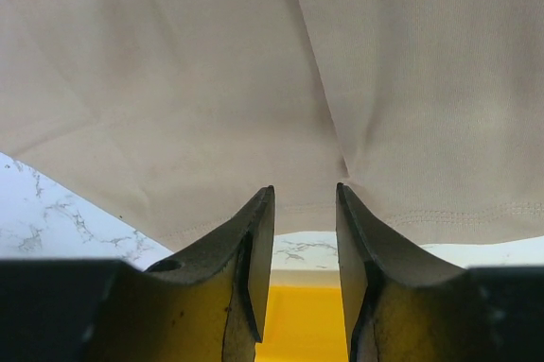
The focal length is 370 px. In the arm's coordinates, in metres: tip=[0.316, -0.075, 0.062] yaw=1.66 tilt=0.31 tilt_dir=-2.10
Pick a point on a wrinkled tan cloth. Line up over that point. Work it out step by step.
Wrinkled tan cloth: at (194, 63)
Going straight down, the gripper lands at: (329, 122)
Offset right in the picture ≈ -0.068 m
Offset up in the picture ≈ 0.024 m
Picture right, in the arm's axes = (cos(yaw), sin(yaw)) = (cos(1.66), sin(1.66)) = (-0.089, 0.996)
Picture up, in the arm's axes = (-sin(yaw), cos(yaw)) = (-0.996, -0.089)
Move = offset right × picture right + offset up × picture up = -0.068 × (-0.089, 0.996) + 0.024 × (-0.996, -0.089) = (-0.018, -0.070) m
New position = tip + move = (0.316, -0.075) + (-0.018, -0.070) = (0.298, -0.145) m
Length of the move = √((-0.018)² + (-0.070)²) = 0.072 m
Lined up to begin with (within 0.02 m)? 0.072 ≥ 0.02, so no
